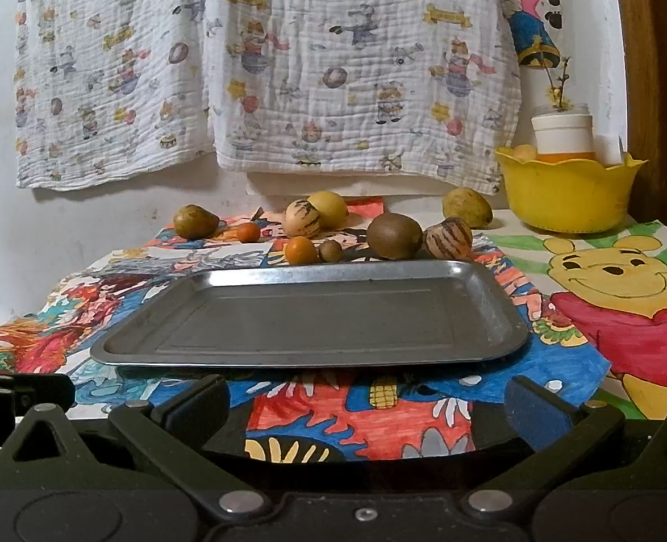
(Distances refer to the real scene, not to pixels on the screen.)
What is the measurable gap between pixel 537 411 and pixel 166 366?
22.3 cm

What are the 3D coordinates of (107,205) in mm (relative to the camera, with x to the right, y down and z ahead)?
(-442, -128, 740)

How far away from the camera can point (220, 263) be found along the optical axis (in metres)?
0.50

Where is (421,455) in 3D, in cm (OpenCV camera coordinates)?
(3.9, 8.5, 18.0)

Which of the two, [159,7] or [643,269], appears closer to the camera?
[643,269]

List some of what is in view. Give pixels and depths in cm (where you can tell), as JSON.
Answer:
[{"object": "kiwi-like brown fruit", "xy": [394, 236], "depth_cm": 44.1}, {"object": "yellow-green pear", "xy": [467, 208]}, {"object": "yellow bowl", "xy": [567, 192], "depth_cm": 43.6}, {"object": "orange", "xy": [301, 250], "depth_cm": 45.1}, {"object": "striped round fruit", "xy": [301, 221], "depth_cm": 55.4}, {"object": "cartoon-print cloth", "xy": [271, 33], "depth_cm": 57.1}]

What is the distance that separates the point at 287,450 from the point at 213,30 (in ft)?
1.94

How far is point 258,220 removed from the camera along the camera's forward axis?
690mm

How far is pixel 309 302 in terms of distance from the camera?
37.2 cm

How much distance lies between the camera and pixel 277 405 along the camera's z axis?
229mm

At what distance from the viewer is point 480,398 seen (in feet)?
0.69

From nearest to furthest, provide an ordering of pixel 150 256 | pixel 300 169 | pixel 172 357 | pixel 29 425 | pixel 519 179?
pixel 29 425, pixel 172 357, pixel 519 179, pixel 150 256, pixel 300 169

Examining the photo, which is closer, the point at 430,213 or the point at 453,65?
the point at 453,65

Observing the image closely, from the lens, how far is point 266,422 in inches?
8.41

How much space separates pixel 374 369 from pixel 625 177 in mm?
393

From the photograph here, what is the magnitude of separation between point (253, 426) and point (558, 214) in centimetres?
42.8

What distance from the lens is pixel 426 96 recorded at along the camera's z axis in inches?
22.55

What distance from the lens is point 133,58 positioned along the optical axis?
628 mm
